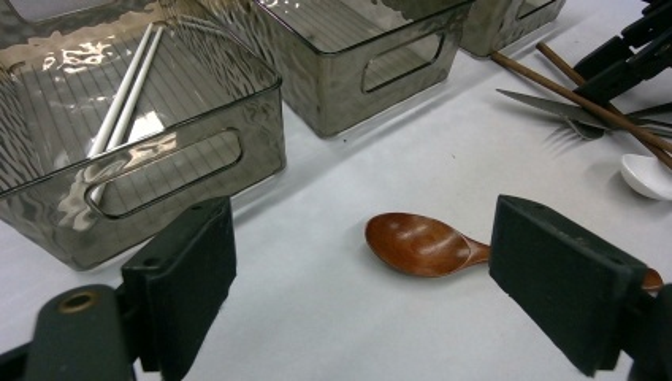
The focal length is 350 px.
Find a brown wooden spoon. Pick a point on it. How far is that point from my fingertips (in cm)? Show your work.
Where the fingertips would meet: at (364, 213), depth ≈ 11.4 cm
Brown wooden spoon: at (420, 243), depth ≈ 20.6 cm
Forward = object depth − fingertip depth = 20.6 − 11.4 = 9.2 cm
Right of the fingertips ≈ 4.1 cm
Down from the fingertips ≈ 2.4 cm
Straight-line distance = √(forward² + right² + down²) = √(9.2² + 4.1² + 2.4²) = 10.4 cm
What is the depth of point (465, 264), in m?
0.21
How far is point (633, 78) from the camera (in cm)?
26.9
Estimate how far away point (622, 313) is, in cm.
6.4
